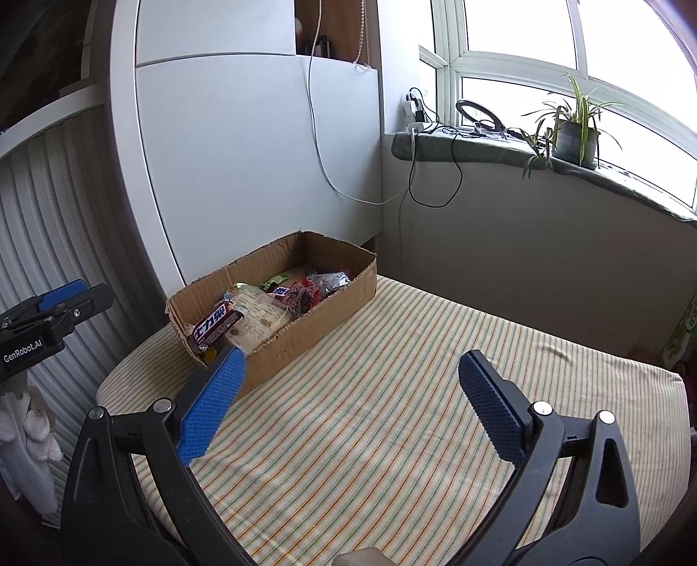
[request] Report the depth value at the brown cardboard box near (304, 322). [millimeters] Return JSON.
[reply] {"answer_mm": 277}
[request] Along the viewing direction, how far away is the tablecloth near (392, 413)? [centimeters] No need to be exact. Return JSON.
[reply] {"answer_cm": 24}
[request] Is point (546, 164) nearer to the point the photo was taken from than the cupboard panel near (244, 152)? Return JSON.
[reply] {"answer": false}
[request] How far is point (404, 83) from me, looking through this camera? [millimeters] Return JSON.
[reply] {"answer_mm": 701}
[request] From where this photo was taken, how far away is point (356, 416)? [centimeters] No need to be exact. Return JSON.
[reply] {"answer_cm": 24}
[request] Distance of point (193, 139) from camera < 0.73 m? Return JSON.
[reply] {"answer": true}
